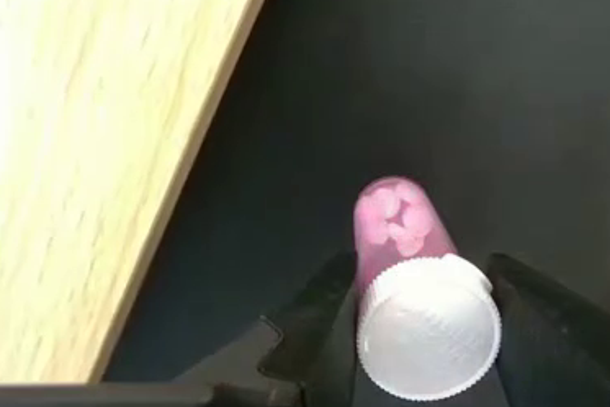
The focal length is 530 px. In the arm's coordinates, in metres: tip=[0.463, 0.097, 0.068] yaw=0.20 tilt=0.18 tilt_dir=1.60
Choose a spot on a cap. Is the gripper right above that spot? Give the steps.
Cap: pixel (430, 324)
Where the gripper would land: (424, 275)
Offset right in the image ≈ -0.001 m
Offset up in the image ≈ -0.001 m
Image right, in the arm's axes = (cos(yaw), sin(yaw)) = (cos(0.20), sin(0.20)) = (0.980, 0.199)
Image up, in the arm's axes = (-sin(yaw), cos(yaw)) = (-0.199, 0.980)
Move = offset right * image right + offset up * image up = -0.001 * (0.980, 0.199) + (-0.001) * (-0.199, 0.980) = (-0.001, -0.001) m
New position = tip + move = (0.463, 0.097) + (-0.001, -0.001) = (0.462, 0.096) m
Distance to move = sqrt((-0.001)^2 + (-0.001)^2) = 0.001 m
Lined up (within 0.02 m)? 0.001 < 0.02, so yes
